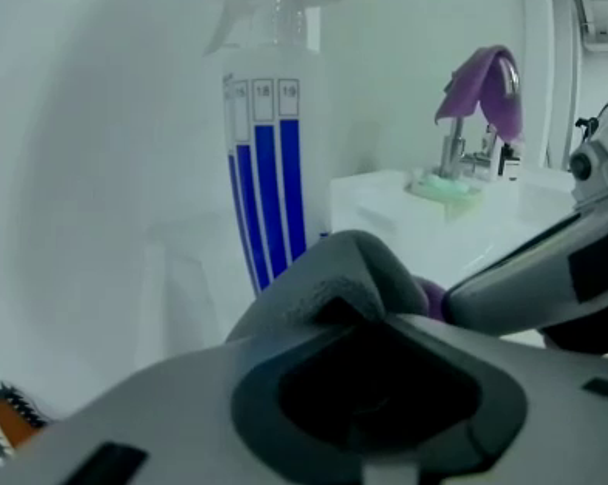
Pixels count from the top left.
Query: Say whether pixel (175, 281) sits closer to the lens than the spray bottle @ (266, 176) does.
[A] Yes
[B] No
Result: [B] No
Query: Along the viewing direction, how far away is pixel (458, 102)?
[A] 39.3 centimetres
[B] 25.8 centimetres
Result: [B] 25.8 centimetres
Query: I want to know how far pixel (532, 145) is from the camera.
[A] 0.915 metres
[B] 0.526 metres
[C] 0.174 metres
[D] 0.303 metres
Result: [A] 0.915 metres
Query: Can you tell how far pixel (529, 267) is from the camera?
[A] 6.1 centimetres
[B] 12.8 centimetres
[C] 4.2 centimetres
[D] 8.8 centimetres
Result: [A] 6.1 centimetres
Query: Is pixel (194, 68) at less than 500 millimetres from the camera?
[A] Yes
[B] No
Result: [A] Yes
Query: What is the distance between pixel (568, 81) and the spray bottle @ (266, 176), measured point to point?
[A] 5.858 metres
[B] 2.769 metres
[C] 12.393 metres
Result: [B] 2.769 metres
